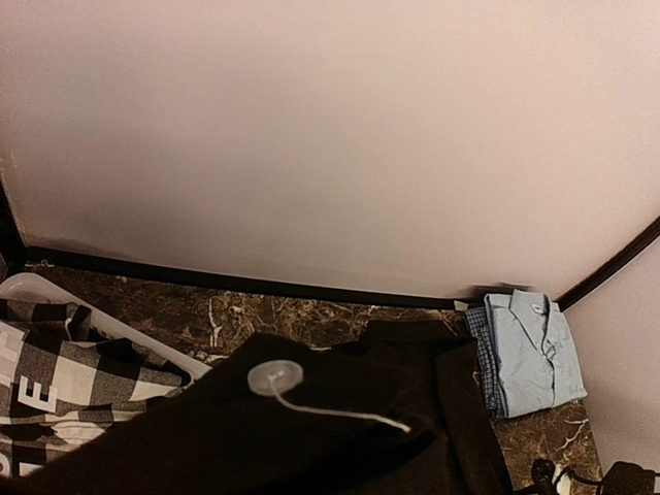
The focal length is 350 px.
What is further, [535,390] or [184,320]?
[535,390]

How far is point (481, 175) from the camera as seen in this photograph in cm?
41.7

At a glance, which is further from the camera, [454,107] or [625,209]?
[625,209]

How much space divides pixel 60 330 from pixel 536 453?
75.4 centimetres

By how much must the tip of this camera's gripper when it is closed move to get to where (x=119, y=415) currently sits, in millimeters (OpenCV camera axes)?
(-192, 102, 178)

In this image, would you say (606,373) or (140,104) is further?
(606,373)

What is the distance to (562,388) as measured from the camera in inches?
21.07

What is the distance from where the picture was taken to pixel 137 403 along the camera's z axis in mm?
269

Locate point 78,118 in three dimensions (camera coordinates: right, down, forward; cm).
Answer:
(-24.2, -13.1, 28.0)

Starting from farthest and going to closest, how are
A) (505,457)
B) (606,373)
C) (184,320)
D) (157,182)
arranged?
(606,373)
(505,457)
(184,320)
(157,182)

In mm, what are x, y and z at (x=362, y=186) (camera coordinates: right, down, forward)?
(49, -74, 410)

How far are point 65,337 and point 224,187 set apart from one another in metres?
0.233

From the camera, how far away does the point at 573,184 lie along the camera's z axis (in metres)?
0.448

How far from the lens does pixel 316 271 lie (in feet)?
1.768

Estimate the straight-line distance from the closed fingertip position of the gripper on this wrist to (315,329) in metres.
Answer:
0.417

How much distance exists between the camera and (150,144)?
0.324 m

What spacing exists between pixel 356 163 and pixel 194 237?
0.228 m

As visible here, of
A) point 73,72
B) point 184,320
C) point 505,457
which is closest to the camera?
point 73,72

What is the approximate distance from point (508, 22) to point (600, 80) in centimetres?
17.0

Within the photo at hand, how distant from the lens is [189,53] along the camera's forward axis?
0.257 m

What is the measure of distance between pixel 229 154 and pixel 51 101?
20.1 cm

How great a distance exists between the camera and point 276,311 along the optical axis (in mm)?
498

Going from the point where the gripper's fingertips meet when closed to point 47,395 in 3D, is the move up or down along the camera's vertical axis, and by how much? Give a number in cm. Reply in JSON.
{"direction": "down", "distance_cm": 6.9}

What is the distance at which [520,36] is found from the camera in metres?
0.266

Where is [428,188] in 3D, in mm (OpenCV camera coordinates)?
(135, -76, 426)

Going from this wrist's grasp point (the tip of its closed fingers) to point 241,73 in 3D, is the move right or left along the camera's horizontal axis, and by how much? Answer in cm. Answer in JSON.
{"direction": "left", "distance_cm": 7.2}

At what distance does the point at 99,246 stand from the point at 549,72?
0.606 metres
